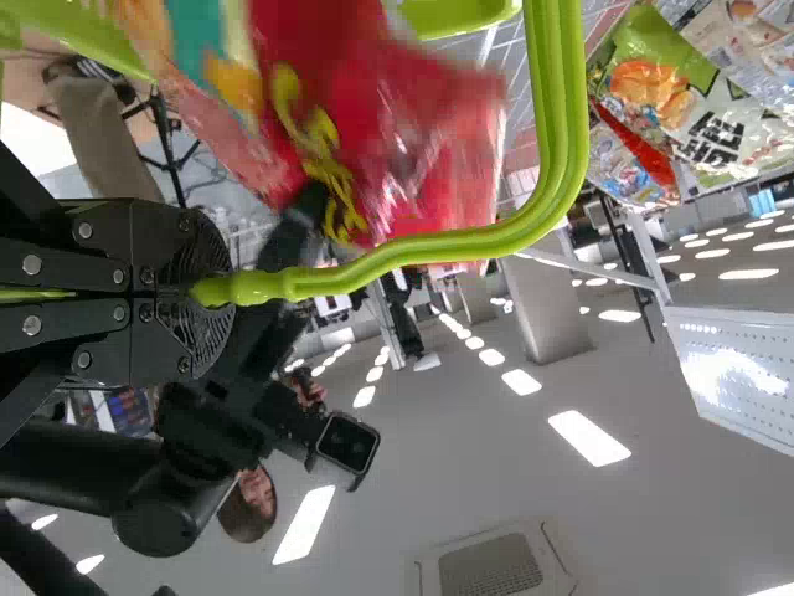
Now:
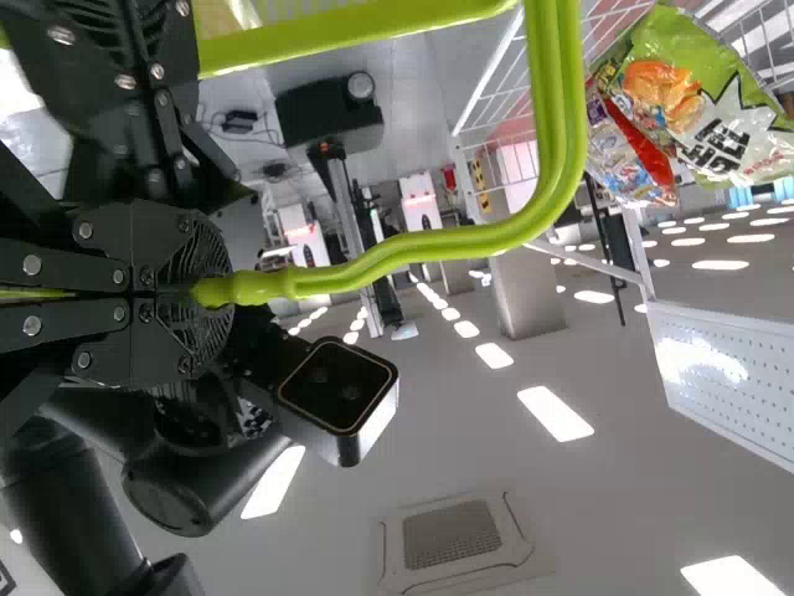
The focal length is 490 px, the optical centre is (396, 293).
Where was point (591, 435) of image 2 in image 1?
[627, 458]
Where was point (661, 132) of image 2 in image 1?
[655, 130]
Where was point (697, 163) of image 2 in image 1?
[694, 158]
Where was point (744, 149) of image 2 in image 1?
[740, 140]
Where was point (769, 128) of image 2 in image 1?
[763, 116]
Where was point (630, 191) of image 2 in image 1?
[632, 195]
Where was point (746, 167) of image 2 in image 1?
[744, 157]
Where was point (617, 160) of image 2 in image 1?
[615, 164]
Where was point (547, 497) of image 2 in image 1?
[588, 526]
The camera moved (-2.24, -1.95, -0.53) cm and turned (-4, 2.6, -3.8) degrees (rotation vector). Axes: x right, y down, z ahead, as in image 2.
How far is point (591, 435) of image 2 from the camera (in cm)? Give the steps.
Same point in image 1: (627, 458)
Lens distortion: small
Corrected for the turn = (627, 458) rotated by (4, -2.6, 3.8) degrees = (586, 431)
Shift in x = 586 - 591 = -5 px, too small to triangulate
Depth: about 345.6 cm
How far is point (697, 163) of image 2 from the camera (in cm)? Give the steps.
Same point in image 1: (694, 158)
Lens distortion: small
Corrected for the turn = (694, 158) rotated by (4, -2.6, 3.8) degrees = (679, 144)
Shift in y = 144 - 163 = -19 px
Pixels from centre = 144 - 293 = -149 px
Depth = (focal length * move down - pixels from centre * move ahead) / shift = (490 * (-1.95) - (-149) * (-0.53)) / (-19) = (-955.5 - 78.97) / (-19) = -1034.47 / (-19) = 54.4 cm
